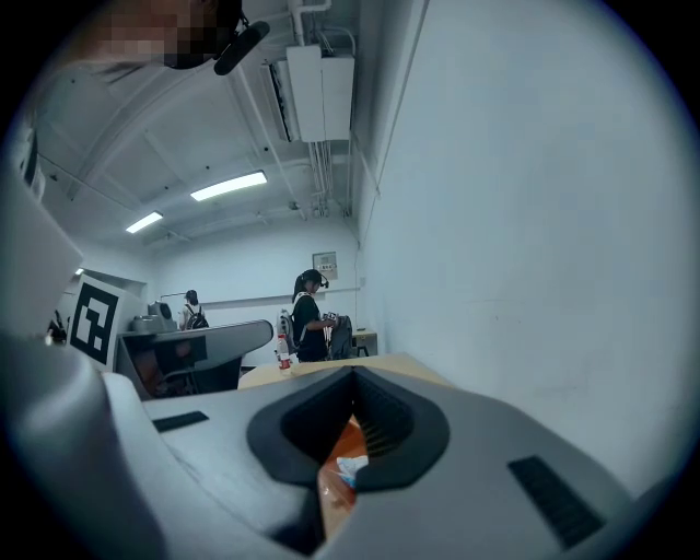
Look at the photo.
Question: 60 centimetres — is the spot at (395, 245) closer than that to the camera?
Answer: no

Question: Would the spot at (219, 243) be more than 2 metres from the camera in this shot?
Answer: yes

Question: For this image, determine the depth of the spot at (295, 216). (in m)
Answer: about 3.393 metres

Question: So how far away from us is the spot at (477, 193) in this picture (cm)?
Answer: about 38.6 centimetres

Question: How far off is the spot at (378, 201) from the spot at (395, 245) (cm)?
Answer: about 58.4 centimetres

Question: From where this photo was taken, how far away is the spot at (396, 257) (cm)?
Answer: about 121.1 centimetres

